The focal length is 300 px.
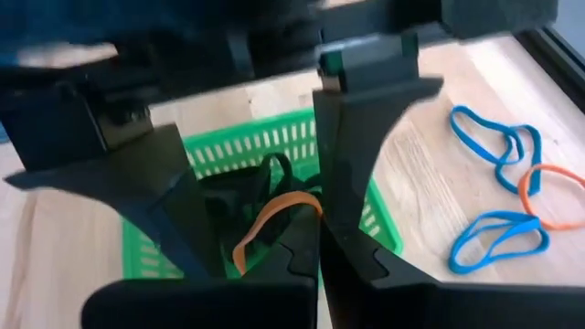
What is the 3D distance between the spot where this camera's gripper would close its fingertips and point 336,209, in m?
0.006

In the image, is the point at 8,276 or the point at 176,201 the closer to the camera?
the point at 176,201

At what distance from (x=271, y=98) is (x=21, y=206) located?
0.739 ft

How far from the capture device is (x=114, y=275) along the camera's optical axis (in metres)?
0.211

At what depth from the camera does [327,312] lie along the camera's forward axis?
0.654 feet

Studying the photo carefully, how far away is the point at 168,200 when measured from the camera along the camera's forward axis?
10.9 cm

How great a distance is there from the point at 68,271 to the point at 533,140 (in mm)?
392

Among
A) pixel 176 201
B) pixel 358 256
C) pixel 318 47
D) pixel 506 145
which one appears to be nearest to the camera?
pixel 358 256

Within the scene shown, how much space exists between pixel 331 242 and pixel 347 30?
0.206 ft

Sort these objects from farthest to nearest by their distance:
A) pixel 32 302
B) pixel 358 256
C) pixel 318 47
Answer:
pixel 32 302 → pixel 318 47 → pixel 358 256

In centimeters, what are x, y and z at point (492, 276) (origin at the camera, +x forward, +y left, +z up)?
(21.0, -14.1, -7.9)

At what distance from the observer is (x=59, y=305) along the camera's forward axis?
20.2cm

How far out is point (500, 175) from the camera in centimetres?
24.3

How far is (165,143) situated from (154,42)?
5.7 cm

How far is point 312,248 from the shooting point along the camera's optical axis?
72mm

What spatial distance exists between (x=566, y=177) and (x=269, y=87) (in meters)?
0.271

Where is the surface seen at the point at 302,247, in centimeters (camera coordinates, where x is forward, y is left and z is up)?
(7.2, -0.2, -2.0)

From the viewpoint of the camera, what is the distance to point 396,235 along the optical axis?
0.166 m

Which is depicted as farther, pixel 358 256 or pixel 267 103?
pixel 267 103

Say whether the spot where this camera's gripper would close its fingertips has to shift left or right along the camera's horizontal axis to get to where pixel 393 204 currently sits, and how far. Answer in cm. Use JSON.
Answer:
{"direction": "right", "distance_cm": 6.8}

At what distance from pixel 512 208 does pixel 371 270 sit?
0.760 feet

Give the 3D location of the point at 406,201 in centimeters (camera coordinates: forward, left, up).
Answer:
(23.6, -8.9, -2.8)

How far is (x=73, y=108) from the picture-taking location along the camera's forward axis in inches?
3.26

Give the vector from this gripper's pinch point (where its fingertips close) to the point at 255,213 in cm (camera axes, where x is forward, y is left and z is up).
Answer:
(9.5, 3.7, -1.4)

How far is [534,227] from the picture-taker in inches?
8.36

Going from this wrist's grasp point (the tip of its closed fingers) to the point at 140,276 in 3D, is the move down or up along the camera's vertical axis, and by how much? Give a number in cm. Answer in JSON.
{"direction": "down", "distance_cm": 4.3}
